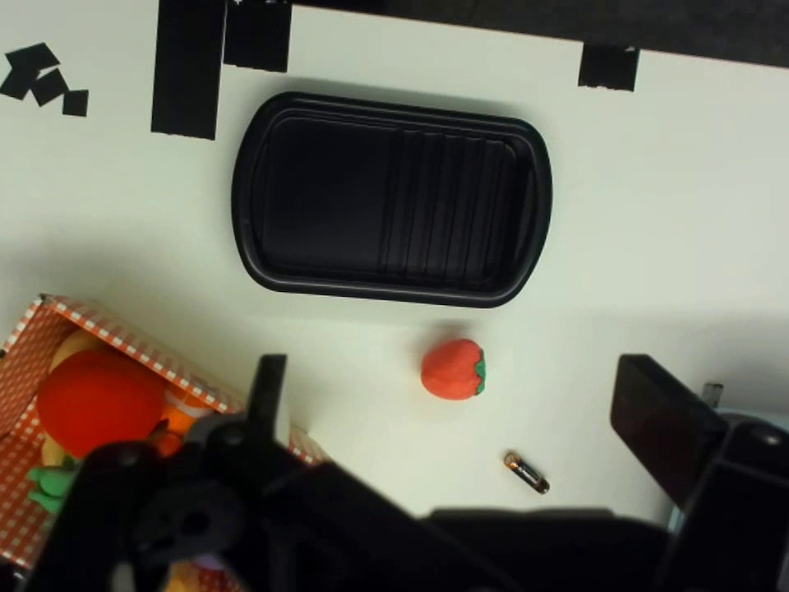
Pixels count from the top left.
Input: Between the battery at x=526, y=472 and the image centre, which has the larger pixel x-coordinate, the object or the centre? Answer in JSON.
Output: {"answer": "the object"}
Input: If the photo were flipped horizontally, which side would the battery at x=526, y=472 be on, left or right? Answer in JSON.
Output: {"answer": "left"}
